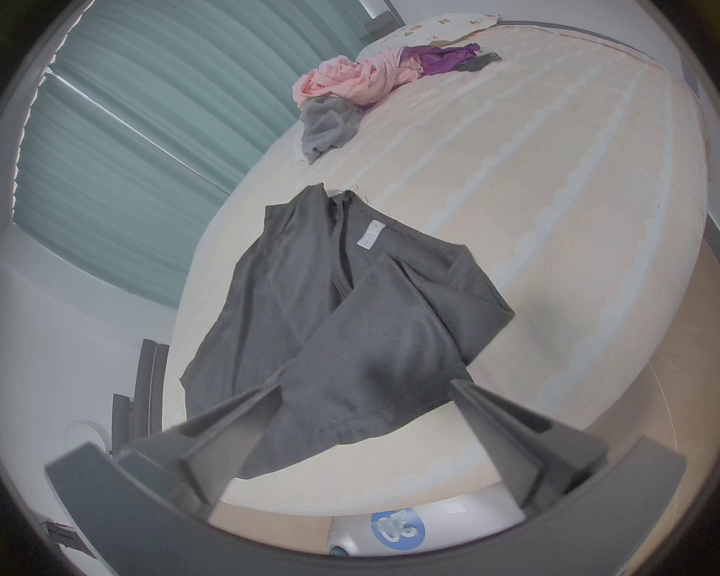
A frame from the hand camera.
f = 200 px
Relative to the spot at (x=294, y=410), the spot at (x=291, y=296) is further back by 8 centimeters.
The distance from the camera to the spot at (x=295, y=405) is 16 centimeters.
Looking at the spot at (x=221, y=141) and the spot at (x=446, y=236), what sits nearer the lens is the spot at (x=446, y=236).
